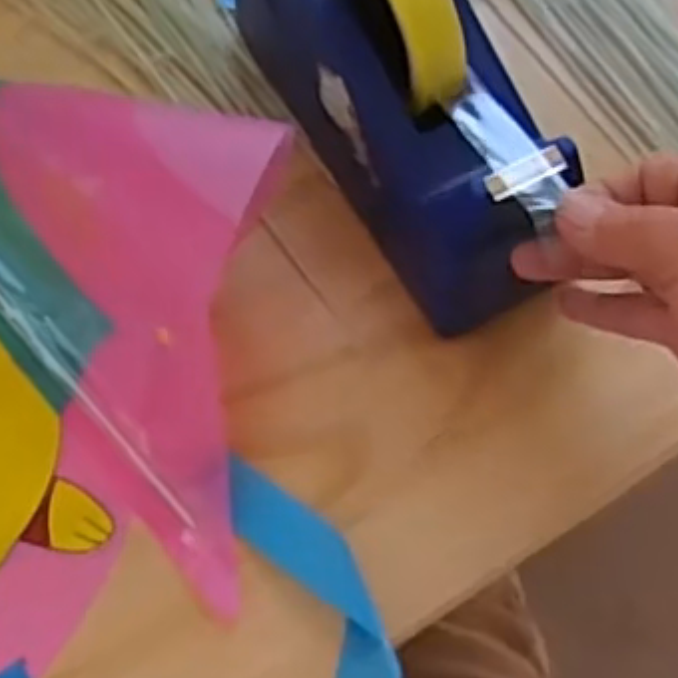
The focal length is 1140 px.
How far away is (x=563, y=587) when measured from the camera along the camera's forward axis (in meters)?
1.05

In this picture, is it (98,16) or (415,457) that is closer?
(415,457)

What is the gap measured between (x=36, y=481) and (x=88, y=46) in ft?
0.74

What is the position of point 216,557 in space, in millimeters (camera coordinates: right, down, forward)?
(-48, 85, 454)

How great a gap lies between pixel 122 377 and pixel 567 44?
0.27 metres

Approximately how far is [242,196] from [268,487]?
0.12 metres

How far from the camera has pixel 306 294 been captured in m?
0.51

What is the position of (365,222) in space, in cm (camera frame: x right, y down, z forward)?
(1.2, -5.3, 52.1)

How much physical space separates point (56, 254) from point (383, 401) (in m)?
0.15

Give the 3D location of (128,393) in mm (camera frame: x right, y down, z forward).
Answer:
(-88, 23, 475)

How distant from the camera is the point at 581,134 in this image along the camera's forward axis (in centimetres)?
53.6

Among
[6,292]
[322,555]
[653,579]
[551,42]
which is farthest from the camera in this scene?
[653,579]

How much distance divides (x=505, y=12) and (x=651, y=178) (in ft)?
0.63

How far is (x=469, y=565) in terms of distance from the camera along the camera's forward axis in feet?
1.50

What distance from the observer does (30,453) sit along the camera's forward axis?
0.48 metres

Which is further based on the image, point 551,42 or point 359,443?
point 551,42

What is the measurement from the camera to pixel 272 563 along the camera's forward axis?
45.7cm

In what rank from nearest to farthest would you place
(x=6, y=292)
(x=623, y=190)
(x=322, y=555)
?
(x=623, y=190) < (x=322, y=555) < (x=6, y=292)

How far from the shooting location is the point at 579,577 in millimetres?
1048

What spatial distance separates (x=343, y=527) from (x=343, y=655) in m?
0.05

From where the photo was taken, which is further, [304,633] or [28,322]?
[28,322]

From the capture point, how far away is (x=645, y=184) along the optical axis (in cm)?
41.0

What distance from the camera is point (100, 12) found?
57.4 cm
